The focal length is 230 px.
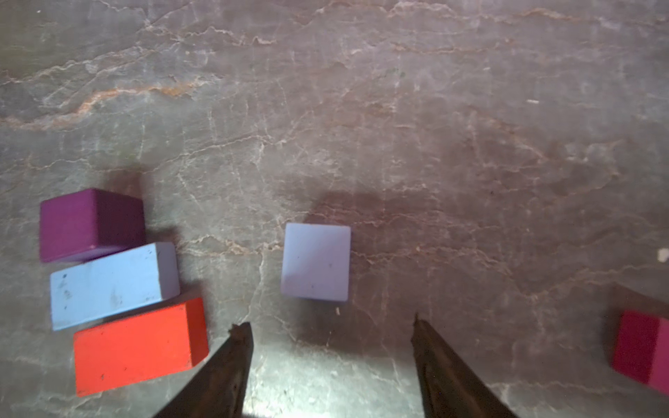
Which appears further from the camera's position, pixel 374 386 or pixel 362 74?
pixel 362 74

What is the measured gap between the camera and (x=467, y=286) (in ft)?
0.41

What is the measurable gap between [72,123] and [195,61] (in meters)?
0.09

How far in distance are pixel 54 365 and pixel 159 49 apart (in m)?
0.19

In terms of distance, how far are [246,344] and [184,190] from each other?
0.10m

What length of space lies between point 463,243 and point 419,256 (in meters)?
0.03

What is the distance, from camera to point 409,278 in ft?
0.42

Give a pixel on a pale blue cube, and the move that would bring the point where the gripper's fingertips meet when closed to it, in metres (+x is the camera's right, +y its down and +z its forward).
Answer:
(315, 261), offset (-0.007, -0.027, 0.008)

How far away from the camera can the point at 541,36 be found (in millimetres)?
145

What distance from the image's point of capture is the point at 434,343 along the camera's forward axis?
0.264ft

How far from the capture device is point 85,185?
0.15 metres

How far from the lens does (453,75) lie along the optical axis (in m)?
0.14

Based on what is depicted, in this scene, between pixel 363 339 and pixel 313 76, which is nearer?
pixel 363 339

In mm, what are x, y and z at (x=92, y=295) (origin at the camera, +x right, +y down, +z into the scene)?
(-124, 44, 122)

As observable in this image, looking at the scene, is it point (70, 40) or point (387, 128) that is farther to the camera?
point (70, 40)

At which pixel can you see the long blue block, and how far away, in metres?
[112,284], 0.122 metres

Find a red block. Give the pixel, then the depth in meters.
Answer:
[139,346], 0.117 meters

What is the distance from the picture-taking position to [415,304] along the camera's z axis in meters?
0.12

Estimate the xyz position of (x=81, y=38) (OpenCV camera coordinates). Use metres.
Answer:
(-0.180, -0.112, 0.169)

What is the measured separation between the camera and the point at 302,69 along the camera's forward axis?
0.500 ft

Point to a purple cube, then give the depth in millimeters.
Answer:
[91,224], 114 millimeters
